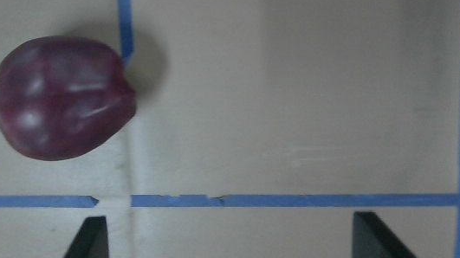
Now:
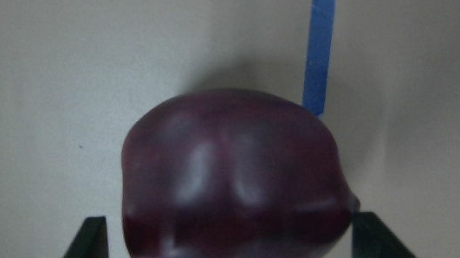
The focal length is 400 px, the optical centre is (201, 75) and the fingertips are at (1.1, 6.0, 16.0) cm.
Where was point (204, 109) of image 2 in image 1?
[39, 45]
